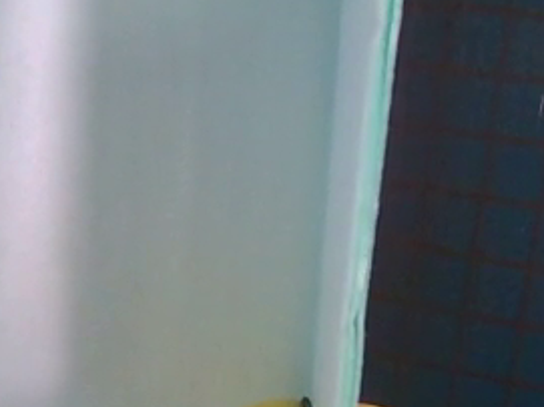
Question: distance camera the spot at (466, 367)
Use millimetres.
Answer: 502 mm

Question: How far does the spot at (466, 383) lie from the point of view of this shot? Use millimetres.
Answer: 503 mm

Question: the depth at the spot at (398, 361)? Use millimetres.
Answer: 515 mm

